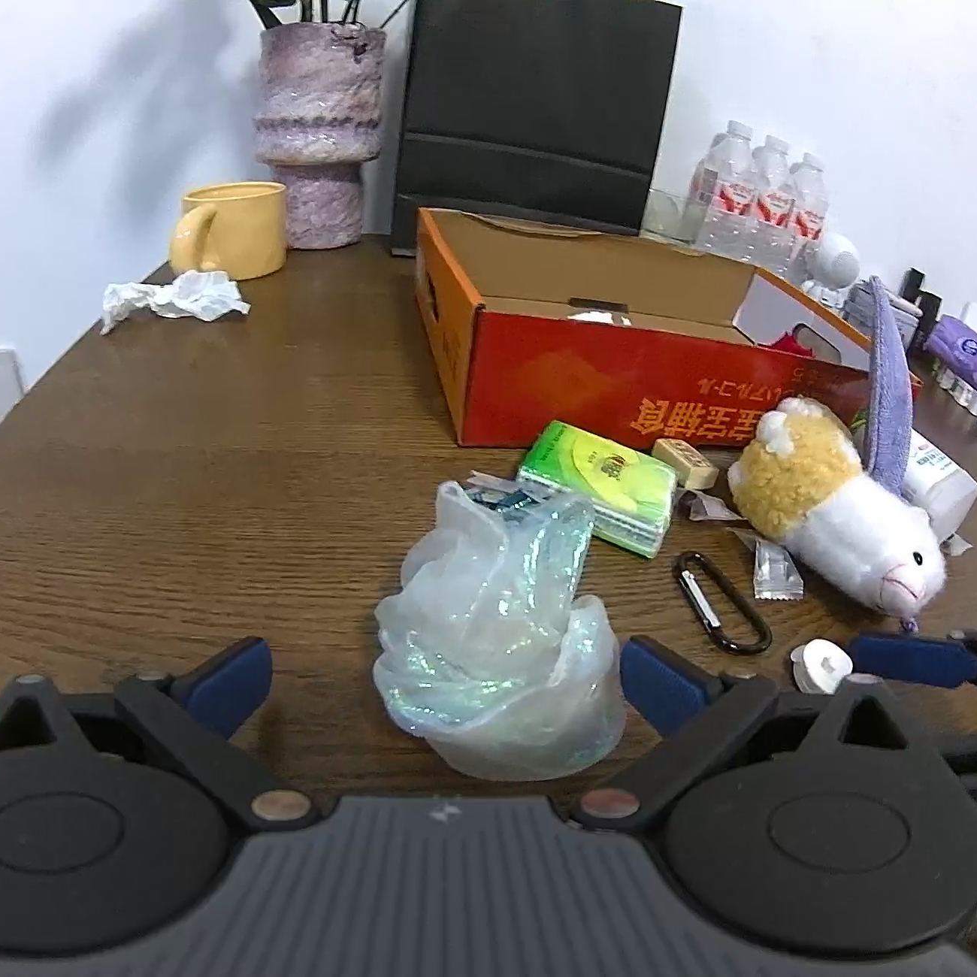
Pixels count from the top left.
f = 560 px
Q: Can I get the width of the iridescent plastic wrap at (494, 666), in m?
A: 0.058 m
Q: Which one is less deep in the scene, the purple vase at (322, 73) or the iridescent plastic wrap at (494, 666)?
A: the iridescent plastic wrap
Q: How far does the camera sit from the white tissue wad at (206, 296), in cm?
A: 37.0 cm
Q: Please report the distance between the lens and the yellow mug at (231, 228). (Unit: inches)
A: 15.9 in
